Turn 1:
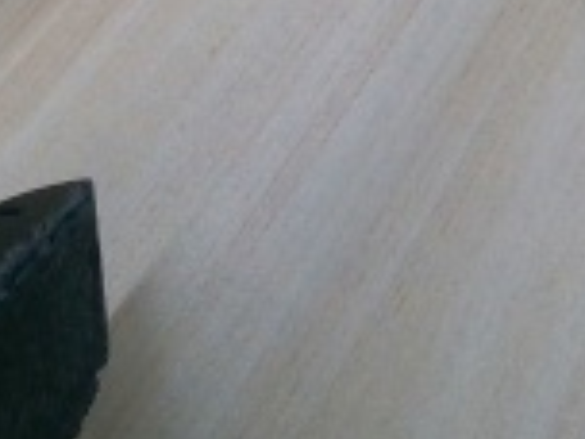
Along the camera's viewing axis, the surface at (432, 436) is 9.9 centimetres out.
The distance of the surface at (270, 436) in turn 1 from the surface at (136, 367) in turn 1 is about 1.9 centimetres.
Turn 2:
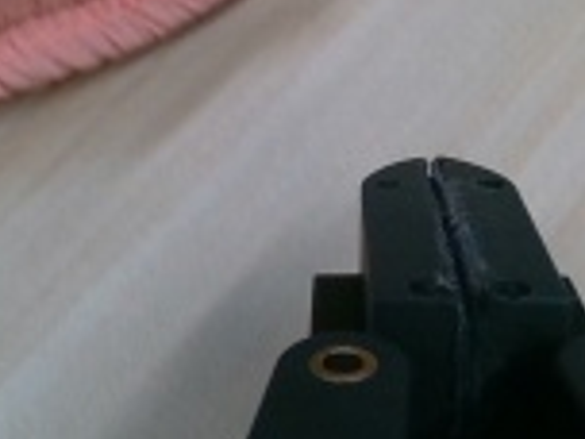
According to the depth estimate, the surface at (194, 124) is 14.4 centimetres from the camera.
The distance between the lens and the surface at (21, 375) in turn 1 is 7.4 centimetres.
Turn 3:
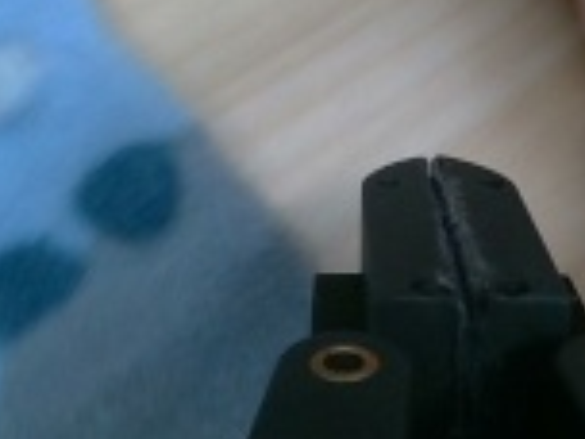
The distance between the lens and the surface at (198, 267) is 11.8 centimetres.
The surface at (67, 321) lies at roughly 11.6 centimetres from the camera.
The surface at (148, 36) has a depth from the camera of 13.1 centimetres.
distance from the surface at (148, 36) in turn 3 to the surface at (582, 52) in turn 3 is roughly 6.8 centimetres
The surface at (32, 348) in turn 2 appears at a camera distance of 12.9 centimetres.
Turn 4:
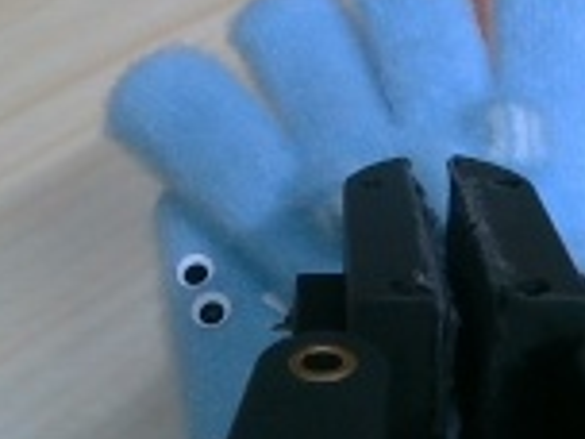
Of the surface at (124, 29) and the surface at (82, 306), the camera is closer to the surface at (82, 306).
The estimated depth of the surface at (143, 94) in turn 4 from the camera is 11.9 centimetres.
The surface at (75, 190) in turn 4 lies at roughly 20.1 centimetres from the camera.
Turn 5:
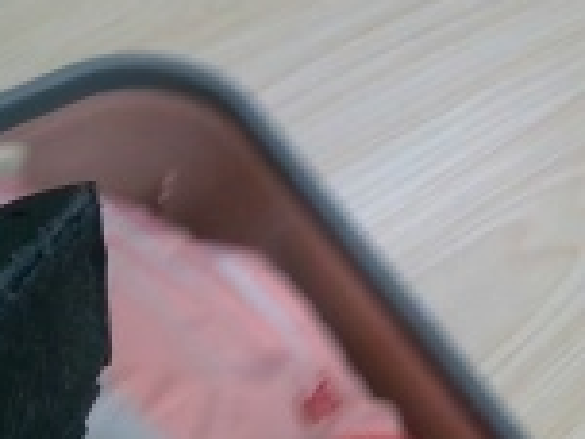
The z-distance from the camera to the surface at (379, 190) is 32.8 centimetres.
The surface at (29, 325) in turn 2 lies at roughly 13.0 centimetres from the camera.
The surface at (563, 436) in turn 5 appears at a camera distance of 28.5 centimetres.
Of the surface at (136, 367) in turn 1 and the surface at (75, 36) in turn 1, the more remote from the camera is the surface at (75, 36) in turn 1.
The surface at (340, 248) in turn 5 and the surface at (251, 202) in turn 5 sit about 3.7 centimetres from each other.
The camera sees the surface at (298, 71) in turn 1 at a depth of 12.2 centimetres.
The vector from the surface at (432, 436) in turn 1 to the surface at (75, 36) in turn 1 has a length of 7.8 centimetres.
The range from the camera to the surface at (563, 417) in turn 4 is 7.5 centimetres.
